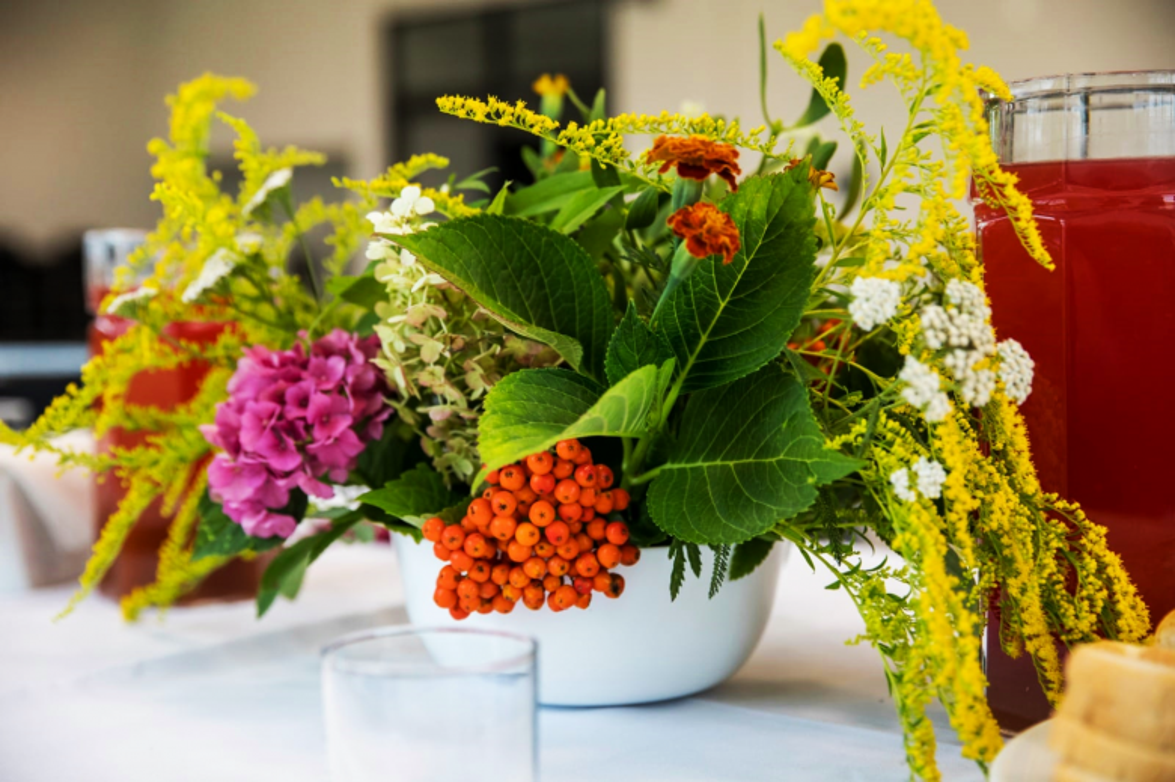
Input: Estimate how far from the lens the white yarrow flower cluster at <963, 339> is. Measure in m.
Output: Depth: 0.580 m.
Input: Work out whether the glass jar rim at <436, 666> or the large green leaf at <746, 287> is the more distant one.
Output: That would be the large green leaf.
Input: Under 2 m from the camera, the pink hydrangea bloom at <294, 427>? (Y/N)
Output: Y
Input: how far away is the white ceramic bowl at <625, 629> from the camera in this shot
Measure in m.
Output: 0.732 m.
Input: Seen from the camera, which is farther off, the spot at pixel <285, 398> or the orange rowan berry cluster at <535, 538>?
Output: The spot at pixel <285, 398> is farther.
Input: Is the separation between the spot at pixel <698, 635> and the camera under 1 m? (Y/N)
Output: Y
